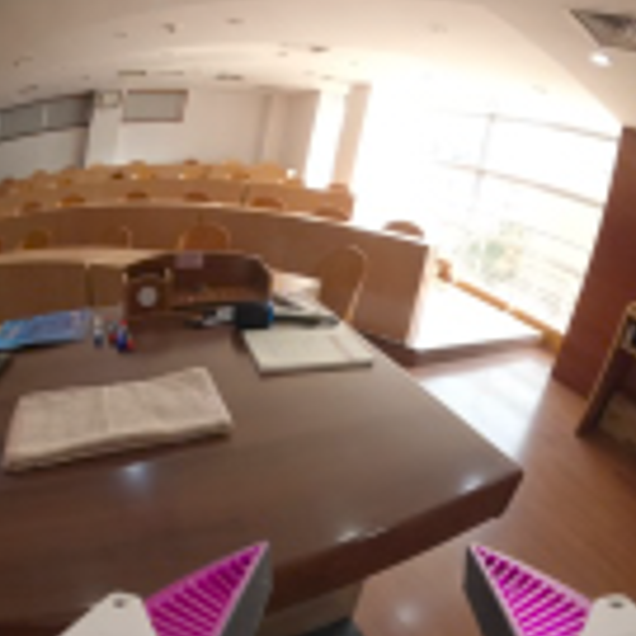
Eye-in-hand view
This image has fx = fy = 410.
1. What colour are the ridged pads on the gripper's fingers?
The ridged pads are bright magenta pink.
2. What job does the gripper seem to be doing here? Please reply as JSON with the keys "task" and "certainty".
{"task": "possibly handling or folding the cloth on the desk", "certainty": "low"}
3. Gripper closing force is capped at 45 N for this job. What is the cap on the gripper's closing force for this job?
The closing force is capped at 45 N.
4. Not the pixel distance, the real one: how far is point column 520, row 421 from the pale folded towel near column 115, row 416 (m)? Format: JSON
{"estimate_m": 2.75}
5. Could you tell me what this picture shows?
A two-fingered gripper faces a brown desk holding a folded cloth and assorted items, in a bright lecture hall with curved rows of seating and large windows.
